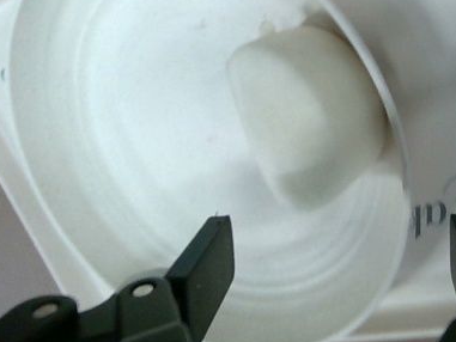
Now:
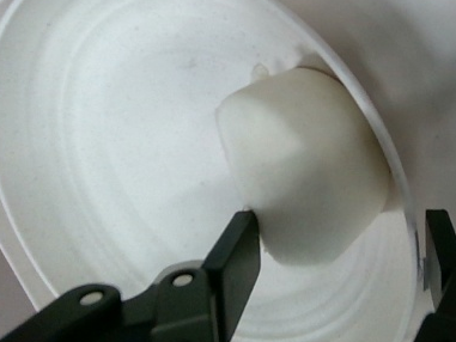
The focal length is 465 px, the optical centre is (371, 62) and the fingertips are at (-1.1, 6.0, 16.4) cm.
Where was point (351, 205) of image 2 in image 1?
[351, 151]
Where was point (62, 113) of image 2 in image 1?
[78, 74]
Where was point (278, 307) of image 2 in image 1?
[279, 257]
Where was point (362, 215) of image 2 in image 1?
[360, 160]
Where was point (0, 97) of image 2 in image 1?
[20, 57]
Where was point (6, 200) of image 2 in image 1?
[24, 155]
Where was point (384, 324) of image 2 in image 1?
[379, 267]
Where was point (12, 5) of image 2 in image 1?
out of view
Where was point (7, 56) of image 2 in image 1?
[28, 18]
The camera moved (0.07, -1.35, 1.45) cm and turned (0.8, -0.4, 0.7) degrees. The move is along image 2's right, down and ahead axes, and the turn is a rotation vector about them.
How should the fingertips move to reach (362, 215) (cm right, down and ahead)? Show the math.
Match in image 1: (360, 160)
Lens distortion: small
With the camera's turn undone = (360, 160) rotated by (-0.8, 0.4, -0.7) degrees = (364, 167)
Parallax in y = 167 - 215 = -48 px
Pixels from centre = 167 - 62 = 105 px
Depth = (focal length × move down - pixels from centre × move ahead) / parallax = (465 × (-1.35) - 105 × 1.45) / (-48) = (-627.75 - 152.25) / (-48) = -780 / (-48) = 16.2 cm
Right of the camera = (x - centre x) × depth / focal length = (362 - 371) × 16.2 / 465 = -0.3 cm
Down from the camera = (y - centre y) × depth / focal length = (215 - 62) × 16.2 / 465 = 5.3 cm
From the fingertips = (right, down, depth) - fingertips = (-0.3, 5.3, 16.2) - (-1.1, 6.0, 16.4) = (0.8, -0.7, -0.2) cm
Between the fingers? yes
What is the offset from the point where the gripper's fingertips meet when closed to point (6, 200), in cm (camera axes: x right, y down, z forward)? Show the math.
Match in image 1: (24, 155)
Lens distortion: small
With the camera's turn undone = (24, 155) rotated by (-0.8, 0.4, -0.7) degrees = (29, 165)
Parallax in y = 165 - 200 = -35 px
Pixels from centre = 165 - 62 = 103 px
Depth = (focal length × move down - pixels from centre × move ahead) / parallax = (465 × (-1.35) - 103 × 1.45) / (-35) = (-627.75 - 149.35) / (-35) = -777.1 / (-35) = 22.2 cm
Right of the camera ≈ -17.7 cm
Down from the camera ≈ 6.7 cm
From the fingertips = (right, down, depth) - fingertips = (-17.7, 6.7, 22.2) - (-1.1, 6.0, 16.4) = (-16.6, 0.7, 5.8) cm
Between the fingers? no
